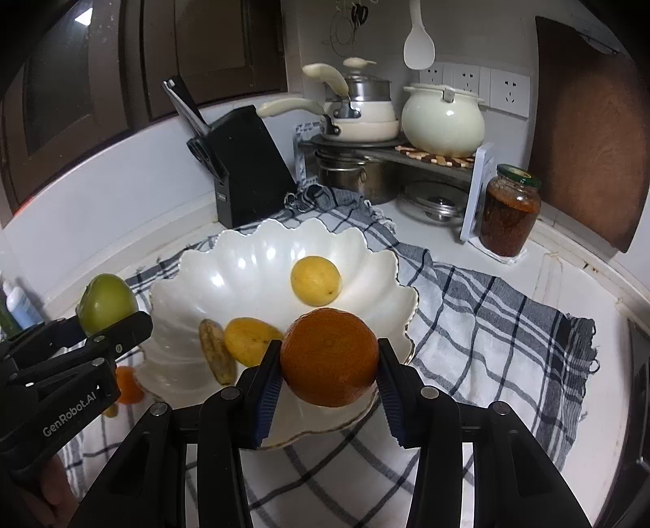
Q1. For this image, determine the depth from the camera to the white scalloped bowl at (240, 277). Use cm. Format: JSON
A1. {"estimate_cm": 32.5}

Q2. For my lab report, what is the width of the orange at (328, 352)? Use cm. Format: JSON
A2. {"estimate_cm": 4.1}

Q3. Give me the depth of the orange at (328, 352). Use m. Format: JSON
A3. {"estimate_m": 0.095}

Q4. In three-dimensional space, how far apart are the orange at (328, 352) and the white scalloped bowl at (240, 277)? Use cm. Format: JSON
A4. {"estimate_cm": 26.2}

